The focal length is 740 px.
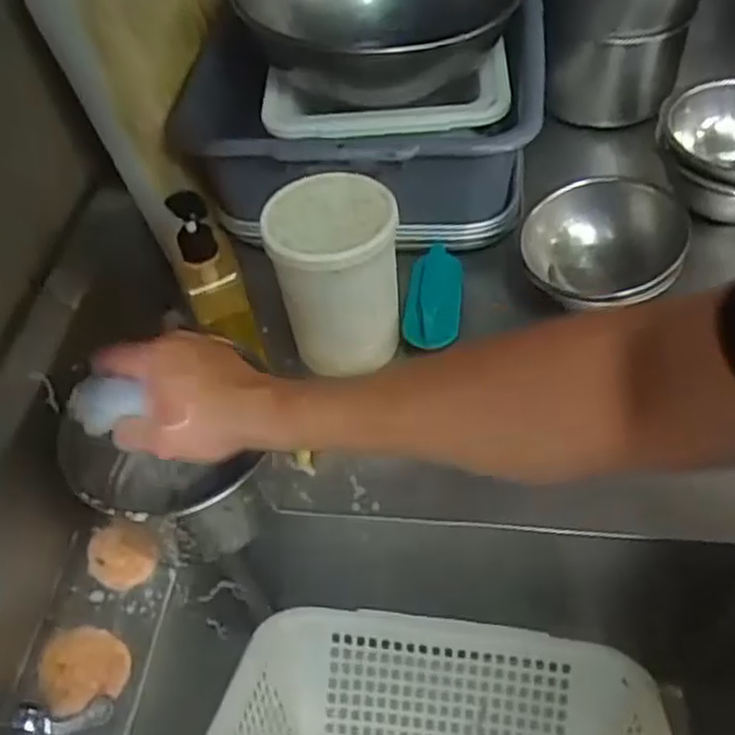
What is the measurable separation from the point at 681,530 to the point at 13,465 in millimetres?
572

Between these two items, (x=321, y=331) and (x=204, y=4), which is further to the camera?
(x=204, y=4)

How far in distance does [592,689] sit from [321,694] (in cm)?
24.3

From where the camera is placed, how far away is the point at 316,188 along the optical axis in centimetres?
65.7

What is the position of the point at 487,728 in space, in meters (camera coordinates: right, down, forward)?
(0.110, 0.330, 0.675)

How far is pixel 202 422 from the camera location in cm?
48.4

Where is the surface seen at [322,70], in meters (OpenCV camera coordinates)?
(-0.046, -0.304, 0.754)

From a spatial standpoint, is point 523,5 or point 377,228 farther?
point 523,5

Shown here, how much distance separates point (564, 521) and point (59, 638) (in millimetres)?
433

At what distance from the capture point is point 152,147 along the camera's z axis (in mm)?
773

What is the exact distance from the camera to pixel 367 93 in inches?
30.50

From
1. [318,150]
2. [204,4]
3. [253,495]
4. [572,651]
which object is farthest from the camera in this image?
[204,4]

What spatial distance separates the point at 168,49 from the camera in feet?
2.577

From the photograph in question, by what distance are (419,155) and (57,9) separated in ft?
1.133

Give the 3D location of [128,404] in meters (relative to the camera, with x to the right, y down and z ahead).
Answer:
(-0.161, 0.025, 0.499)

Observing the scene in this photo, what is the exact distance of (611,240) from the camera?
0.779 meters

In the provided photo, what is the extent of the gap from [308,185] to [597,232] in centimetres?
31.5

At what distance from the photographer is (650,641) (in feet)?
2.275

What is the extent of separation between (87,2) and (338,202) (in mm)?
295

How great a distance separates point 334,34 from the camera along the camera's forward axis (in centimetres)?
99.7

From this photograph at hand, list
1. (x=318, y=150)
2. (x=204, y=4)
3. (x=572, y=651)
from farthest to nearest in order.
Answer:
(x=204, y=4), (x=318, y=150), (x=572, y=651)

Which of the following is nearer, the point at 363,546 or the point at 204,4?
the point at 363,546

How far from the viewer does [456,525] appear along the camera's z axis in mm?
650
